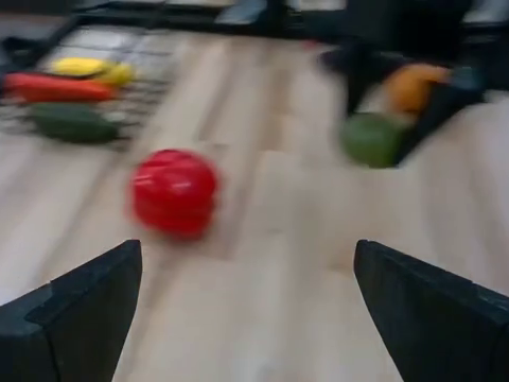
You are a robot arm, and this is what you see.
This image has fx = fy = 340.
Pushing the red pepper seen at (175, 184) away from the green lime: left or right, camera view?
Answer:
left
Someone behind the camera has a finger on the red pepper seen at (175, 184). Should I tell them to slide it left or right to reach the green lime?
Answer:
right
